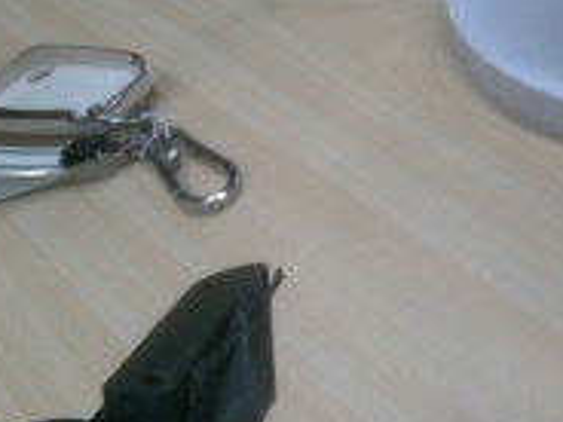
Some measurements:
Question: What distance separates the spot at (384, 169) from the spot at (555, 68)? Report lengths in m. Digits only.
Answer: 0.063

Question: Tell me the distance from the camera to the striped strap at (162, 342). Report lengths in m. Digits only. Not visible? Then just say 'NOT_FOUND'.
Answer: NOT_FOUND

